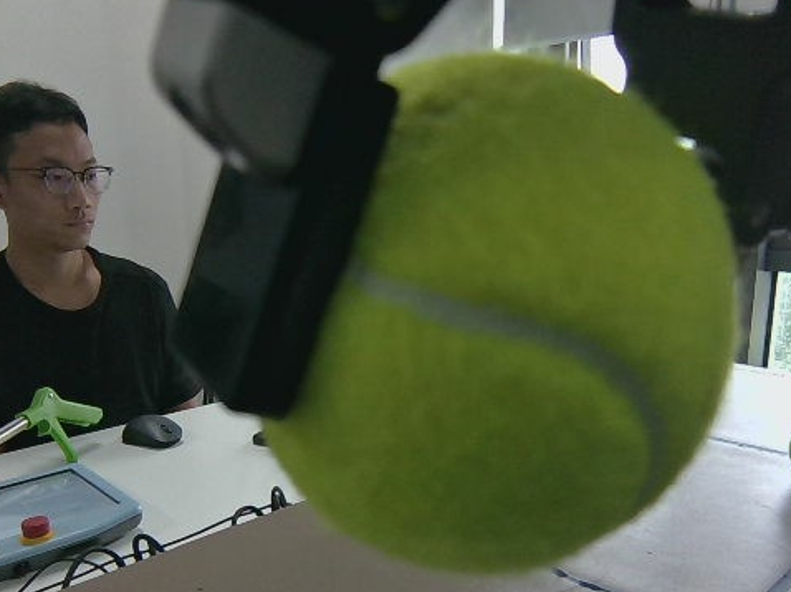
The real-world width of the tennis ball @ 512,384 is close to 0.070 metres.
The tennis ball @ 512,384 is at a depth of 0.120 metres.
